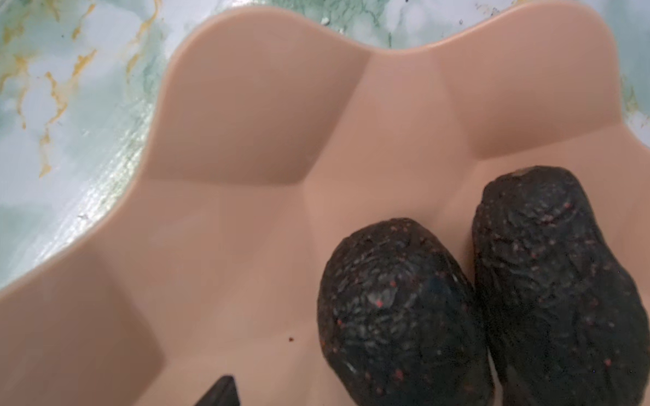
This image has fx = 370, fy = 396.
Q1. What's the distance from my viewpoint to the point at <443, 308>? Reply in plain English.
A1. Its depth is about 9.7 centimeters.

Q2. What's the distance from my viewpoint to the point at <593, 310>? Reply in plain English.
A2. Its depth is about 9.0 centimeters.

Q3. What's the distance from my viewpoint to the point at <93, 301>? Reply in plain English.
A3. Its depth is about 10.7 centimeters.

